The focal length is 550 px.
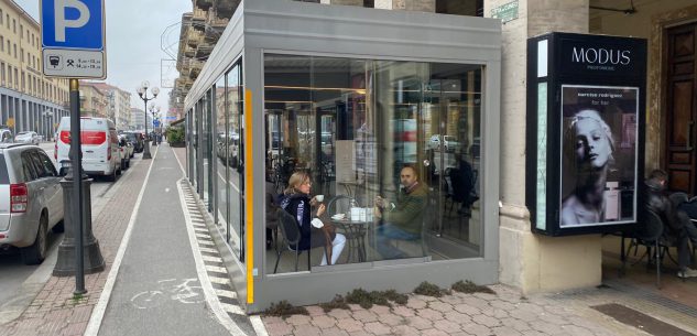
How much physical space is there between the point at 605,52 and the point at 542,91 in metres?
0.81

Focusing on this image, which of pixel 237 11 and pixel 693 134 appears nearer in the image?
pixel 237 11

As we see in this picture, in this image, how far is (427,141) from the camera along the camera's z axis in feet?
22.8

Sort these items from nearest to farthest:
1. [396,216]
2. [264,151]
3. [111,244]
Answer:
[264,151] < [396,216] < [111,244]

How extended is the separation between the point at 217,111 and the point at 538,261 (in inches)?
207

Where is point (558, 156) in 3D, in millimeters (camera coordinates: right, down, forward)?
(2141, -112, 5578)

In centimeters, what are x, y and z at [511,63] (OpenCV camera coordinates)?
(181, -116, 609)

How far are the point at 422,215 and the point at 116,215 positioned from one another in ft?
25.7

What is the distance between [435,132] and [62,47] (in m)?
4.40

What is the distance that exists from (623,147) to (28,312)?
647 centimetres

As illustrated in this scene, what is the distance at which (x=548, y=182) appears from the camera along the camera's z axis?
561 centimetres

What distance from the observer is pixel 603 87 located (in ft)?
18.8

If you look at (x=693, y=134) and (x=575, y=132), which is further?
(x=693, y=134)

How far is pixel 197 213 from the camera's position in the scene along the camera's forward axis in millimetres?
12094

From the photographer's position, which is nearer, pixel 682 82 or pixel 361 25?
pixel 361 25

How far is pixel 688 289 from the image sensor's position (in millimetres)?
6152

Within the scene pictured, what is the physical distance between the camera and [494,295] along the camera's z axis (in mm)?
5887

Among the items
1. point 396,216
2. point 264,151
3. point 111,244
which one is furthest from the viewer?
point 111,244

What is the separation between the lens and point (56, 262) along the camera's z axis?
23.5 ft

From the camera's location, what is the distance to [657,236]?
6.17 meters

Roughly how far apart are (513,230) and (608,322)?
134 cm

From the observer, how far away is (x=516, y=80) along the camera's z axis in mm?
5992

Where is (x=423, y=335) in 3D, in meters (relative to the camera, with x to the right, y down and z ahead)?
(0.65, 1.46, 4.77)
